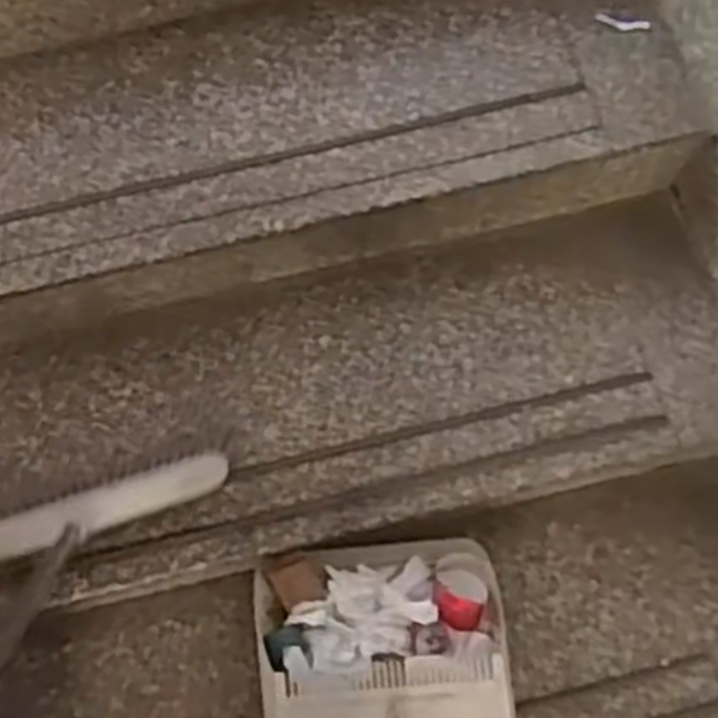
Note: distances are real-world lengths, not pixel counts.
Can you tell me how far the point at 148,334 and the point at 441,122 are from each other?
436 millimetres

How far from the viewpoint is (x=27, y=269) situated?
3.335ft

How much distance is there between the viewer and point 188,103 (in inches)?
43.09

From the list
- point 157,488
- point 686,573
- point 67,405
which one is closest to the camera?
point 157,488

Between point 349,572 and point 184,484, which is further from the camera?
point 349,572

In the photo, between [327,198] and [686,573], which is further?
[686,573]

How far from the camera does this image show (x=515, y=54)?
1126 millimetres

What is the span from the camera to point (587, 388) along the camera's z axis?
3.823 feet

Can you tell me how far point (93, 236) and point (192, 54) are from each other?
0.872 feet

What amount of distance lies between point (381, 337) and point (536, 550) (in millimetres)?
336

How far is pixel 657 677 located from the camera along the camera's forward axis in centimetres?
121.6

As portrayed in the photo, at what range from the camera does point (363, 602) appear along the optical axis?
1.124 meters

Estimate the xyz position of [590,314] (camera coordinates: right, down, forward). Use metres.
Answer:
(0.275, -0.055, 1.182)

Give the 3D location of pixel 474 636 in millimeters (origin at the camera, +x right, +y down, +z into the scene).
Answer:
(127, 309, 1139)

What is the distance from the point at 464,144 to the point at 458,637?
557 millimetres

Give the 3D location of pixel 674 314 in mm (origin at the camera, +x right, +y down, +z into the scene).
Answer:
(377, -56, 1197)

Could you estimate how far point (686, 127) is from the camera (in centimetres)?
112.6

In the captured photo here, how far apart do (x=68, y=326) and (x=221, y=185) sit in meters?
0.282

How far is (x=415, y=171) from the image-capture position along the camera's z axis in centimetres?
107.1

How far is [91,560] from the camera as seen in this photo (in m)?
1.062

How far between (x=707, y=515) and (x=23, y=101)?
1.001 meters

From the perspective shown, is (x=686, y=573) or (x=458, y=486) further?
(x=686, y=573)

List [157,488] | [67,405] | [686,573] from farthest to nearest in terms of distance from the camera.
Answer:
[686,573] → [67,405] → [157,488]
